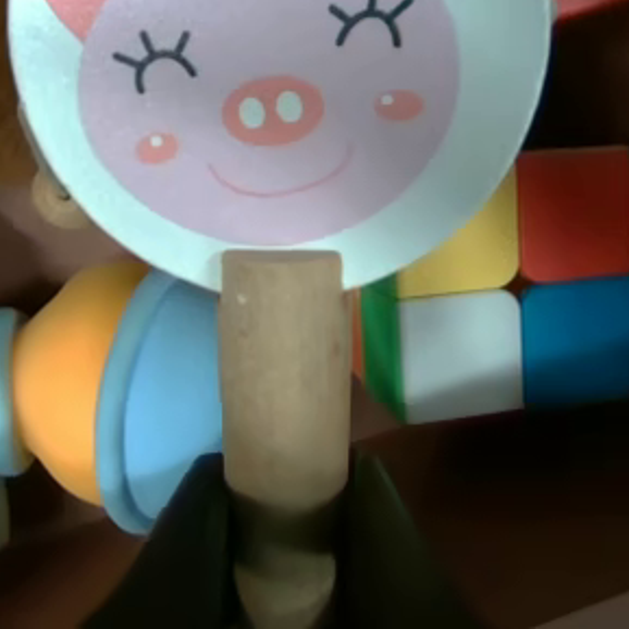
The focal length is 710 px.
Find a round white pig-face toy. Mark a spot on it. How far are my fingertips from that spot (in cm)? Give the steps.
Where the fingertips would meet: pixel (286, 488), depth ≈ 9.5 cm
Round white pig-face toy: pixel (260, 109), depth ≈ 7.3 cm
Forward = object depth - fingertip depth = 7.3 - 9.5 = -2.2 cm
Right of the fingertips ≈ -0.2 cm
Down from the fingertips ≈ -4.7 cm
Distance = √(forward² + right² + down²) = √((-2.2)² + (-0.2)² + (-4.7)²) = 5.2 cm
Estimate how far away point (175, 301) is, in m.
0.126
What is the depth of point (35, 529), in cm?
17.1
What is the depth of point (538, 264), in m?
0.131
